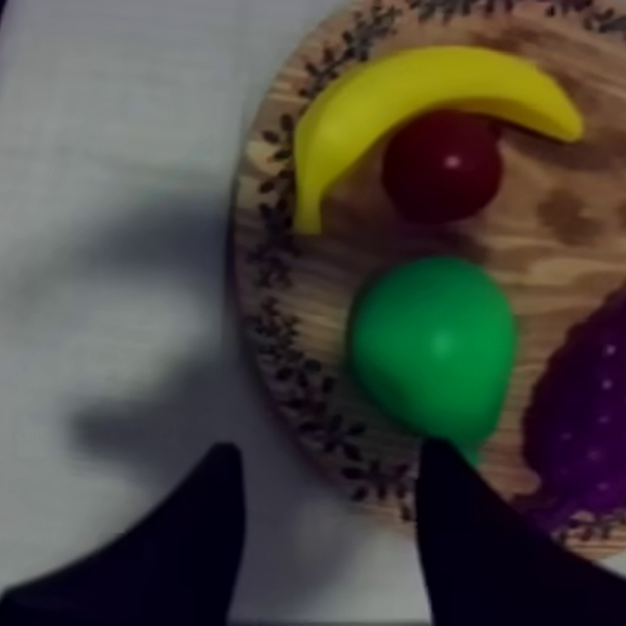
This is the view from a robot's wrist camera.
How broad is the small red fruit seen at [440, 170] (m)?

0.049m.

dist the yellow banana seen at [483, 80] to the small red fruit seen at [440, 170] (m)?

0.047m.

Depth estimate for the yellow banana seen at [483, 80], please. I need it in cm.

25.4cm.

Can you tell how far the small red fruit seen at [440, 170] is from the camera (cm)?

24.6cm.

